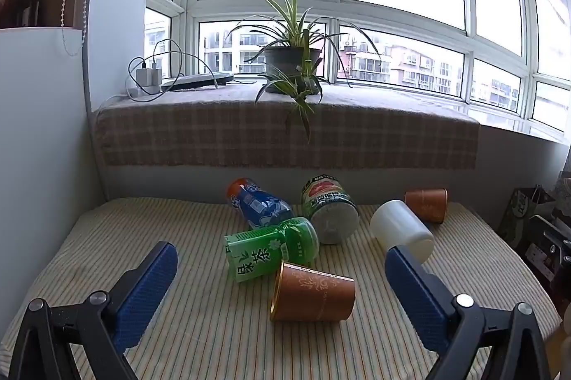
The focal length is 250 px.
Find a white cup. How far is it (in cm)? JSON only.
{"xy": [395, 225], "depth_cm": 33.9}
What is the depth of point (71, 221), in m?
0.398
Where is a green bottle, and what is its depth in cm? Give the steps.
Location: (256, 252)
Opposite edges: (227, 259), (317, 236)
Apparent size = sqrt((317 - 227)**2 + (259 - 236)**2) = 93 px
Actual size ~ 11.9 cm
Depth = focal length * actual size / apparent size = 250 * 11.9 / 93 = 32.0 cm
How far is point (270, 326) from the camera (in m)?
0.251
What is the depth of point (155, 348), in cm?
20.4
